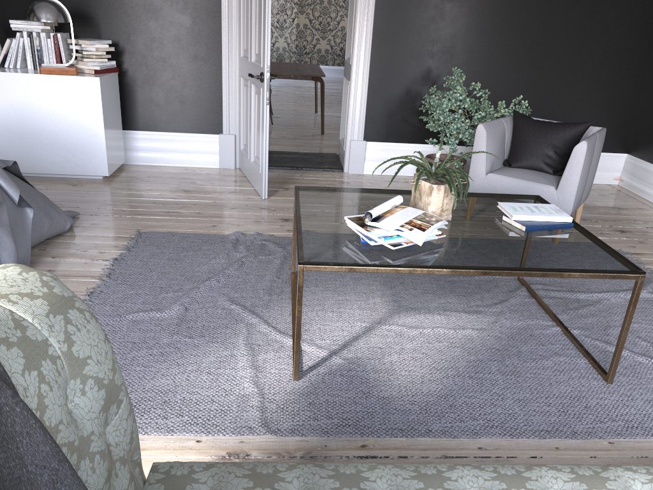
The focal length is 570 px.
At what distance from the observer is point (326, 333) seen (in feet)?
9.28

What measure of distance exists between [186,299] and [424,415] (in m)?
1.42

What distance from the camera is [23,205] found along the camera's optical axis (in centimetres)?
337

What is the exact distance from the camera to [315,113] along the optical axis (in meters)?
9.17

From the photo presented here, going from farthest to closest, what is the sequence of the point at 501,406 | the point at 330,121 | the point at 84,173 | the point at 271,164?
1. the point at 330,121
2. the point at 271,164
3. the point at 84,173
4. the point at 501,406

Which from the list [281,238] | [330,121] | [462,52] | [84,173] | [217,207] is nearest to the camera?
[281,238]

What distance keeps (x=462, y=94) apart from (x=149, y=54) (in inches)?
114

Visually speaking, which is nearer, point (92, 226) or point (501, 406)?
point (501, 406)

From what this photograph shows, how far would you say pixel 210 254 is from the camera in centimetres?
364

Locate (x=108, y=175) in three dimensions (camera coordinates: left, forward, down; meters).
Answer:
(1.93, 5.00, -0.72)

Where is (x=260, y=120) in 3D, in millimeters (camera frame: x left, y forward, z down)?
(540, 4624, -1107)

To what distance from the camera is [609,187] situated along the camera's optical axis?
5.87m

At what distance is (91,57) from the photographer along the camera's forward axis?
4871mm

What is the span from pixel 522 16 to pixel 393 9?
4.05 feet

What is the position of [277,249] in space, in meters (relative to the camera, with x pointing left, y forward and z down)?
(0.33, 3.77, -0.04)

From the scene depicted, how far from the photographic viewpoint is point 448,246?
97.8 inches

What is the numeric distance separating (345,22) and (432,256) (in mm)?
12606

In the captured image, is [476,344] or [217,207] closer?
[476,344]

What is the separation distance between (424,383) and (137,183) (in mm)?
3501

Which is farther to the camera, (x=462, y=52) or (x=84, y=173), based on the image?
(x=462, y=52)

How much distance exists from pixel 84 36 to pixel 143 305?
3.37 metres

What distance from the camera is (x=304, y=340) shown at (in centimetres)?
275

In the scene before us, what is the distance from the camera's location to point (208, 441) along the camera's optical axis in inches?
82.0
